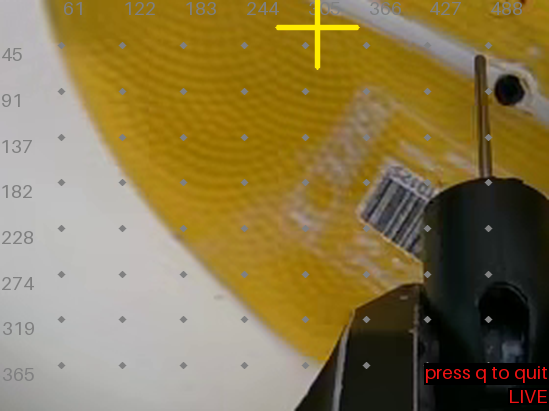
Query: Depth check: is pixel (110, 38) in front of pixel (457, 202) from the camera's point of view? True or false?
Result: False
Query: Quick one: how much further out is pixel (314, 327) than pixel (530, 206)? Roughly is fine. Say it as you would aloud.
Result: Fifty-five millimetres
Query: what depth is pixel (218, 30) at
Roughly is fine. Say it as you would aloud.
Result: One hundred forty-four millimetres
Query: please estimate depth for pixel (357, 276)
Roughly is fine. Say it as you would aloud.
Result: One hundred forty-two millimetres
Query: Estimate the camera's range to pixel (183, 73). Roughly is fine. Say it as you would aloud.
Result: One hundred forty-seven millimetres
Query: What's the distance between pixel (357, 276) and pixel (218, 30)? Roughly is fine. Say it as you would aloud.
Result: Fifty-one millimetres
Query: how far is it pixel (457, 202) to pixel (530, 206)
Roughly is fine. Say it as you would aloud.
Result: Nine millimetres
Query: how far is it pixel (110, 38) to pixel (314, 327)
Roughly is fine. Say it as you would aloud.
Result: Sixty-five millimetres
